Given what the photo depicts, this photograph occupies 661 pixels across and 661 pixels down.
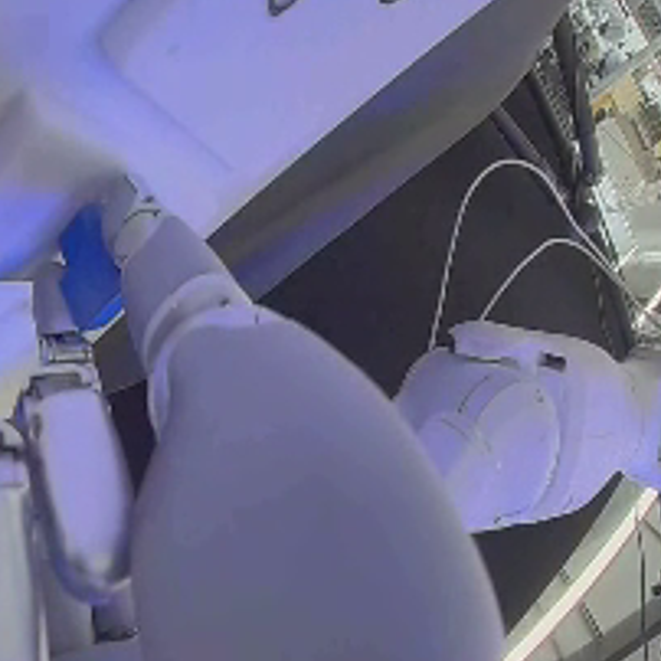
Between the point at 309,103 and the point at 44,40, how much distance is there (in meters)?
0.119

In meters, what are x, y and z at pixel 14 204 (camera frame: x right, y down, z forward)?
(-0.076, -0.028, 0.088)

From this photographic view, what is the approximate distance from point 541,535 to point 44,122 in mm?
1474

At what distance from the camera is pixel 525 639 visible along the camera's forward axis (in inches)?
84.20

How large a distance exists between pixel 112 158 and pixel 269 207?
178 mm

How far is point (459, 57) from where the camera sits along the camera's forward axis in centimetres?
27.4

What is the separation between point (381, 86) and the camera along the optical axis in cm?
22.6

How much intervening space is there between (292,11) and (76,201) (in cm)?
7.3

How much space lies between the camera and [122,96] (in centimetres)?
9.9

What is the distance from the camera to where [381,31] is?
0.158m

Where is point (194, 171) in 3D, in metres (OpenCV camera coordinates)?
(-0.048, -0.048, 0.156)

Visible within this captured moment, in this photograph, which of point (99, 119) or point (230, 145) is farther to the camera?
point (230, 145)

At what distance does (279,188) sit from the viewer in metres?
0.261

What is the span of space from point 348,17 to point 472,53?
0.195 meters

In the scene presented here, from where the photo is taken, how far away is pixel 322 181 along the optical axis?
0.320 meters

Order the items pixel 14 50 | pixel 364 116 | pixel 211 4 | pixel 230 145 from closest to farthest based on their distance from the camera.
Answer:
1. pixel 14 50
2. pixel 211 4
3. pixel 230 145
4. pixel 364 116

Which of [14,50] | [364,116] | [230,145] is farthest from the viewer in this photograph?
[364,116]

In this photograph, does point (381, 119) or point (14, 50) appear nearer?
point (14, 50)

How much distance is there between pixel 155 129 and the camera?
0.393 feet

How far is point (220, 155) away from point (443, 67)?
182 millimetres

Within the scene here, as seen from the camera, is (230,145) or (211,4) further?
(230,145)

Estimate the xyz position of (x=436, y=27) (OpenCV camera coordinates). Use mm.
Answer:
(57, -112, 198)

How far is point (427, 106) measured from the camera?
0.331m
